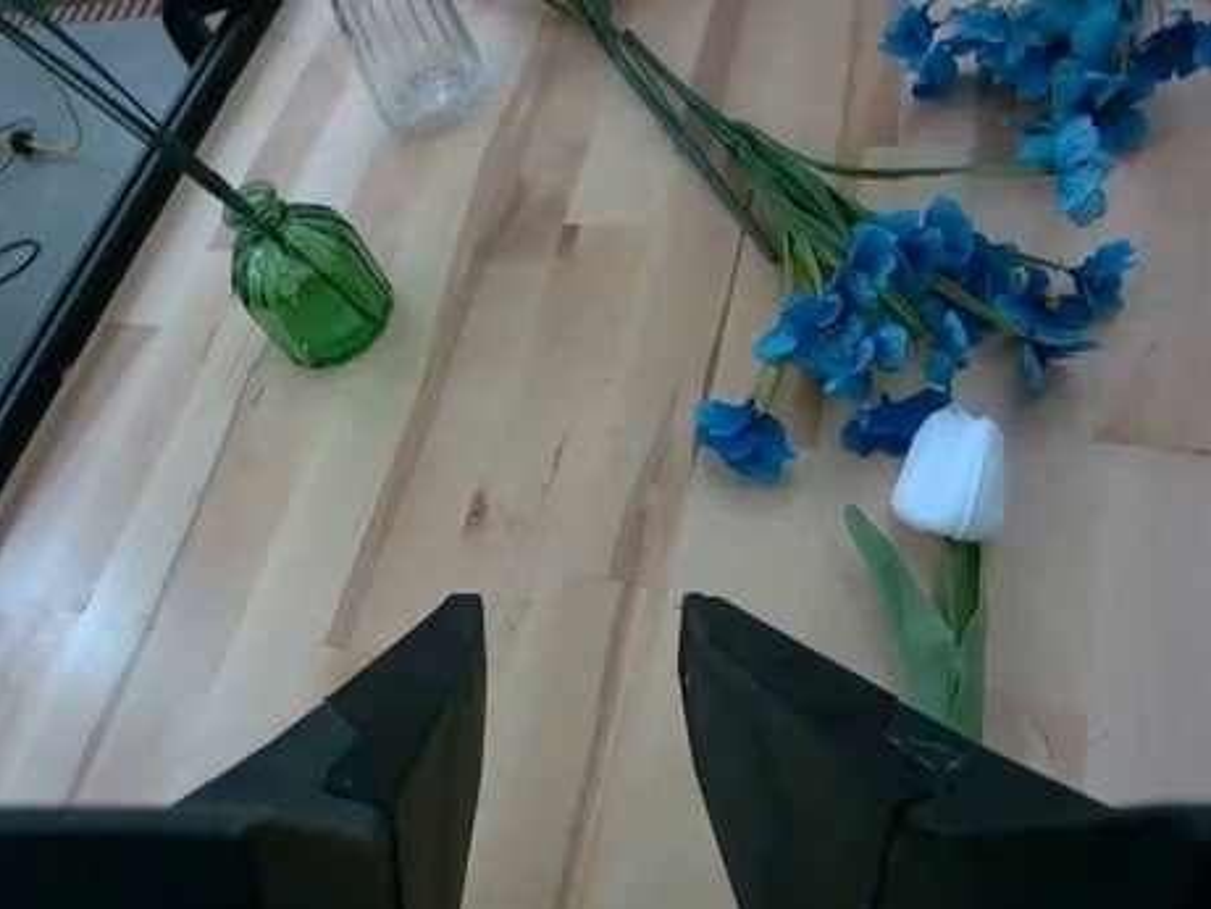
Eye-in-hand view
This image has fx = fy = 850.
Input: Measure the width of the green vase from the image.
Output: 5.9 cm.
Input: From the camera's point of view, which is nearer: the white bud or the green vase?
Output: The white bud.
Input: How long is the green vase in actual size?
Output: 8.8 cm.
Input: Let me know the depth of the long leaf at pixel (x=923, y=634).
Output: 26.0 cm.
Input: Report the point-to-point distance between the green vase at pixel (x=316, y=292) and the white bud at pixel (x=952, y=484).
Output: 27.1 cm.
